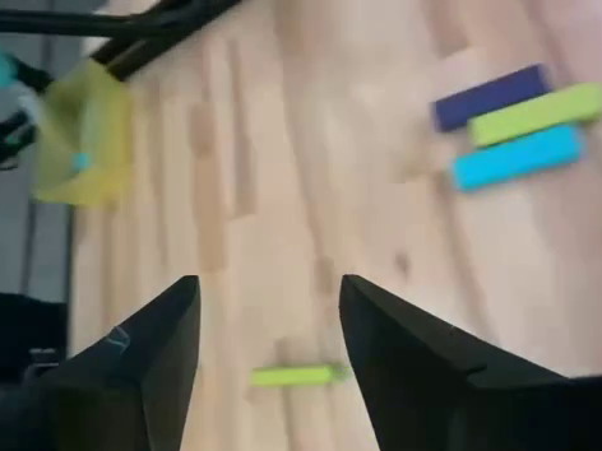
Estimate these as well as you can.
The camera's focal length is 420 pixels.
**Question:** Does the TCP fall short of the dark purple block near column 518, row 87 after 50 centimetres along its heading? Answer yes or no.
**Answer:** No.

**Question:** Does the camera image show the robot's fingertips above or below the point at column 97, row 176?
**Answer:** Below.

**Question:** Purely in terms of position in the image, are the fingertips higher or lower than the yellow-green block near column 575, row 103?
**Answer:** Lower.

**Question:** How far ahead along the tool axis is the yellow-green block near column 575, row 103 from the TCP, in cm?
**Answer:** 19.4 centimetres.

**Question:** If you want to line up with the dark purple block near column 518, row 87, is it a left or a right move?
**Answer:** Right.

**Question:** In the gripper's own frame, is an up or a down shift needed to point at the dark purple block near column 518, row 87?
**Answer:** Up.

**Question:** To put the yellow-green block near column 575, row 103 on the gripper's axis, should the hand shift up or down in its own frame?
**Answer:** Up.

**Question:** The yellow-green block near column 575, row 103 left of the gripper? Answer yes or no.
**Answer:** No.

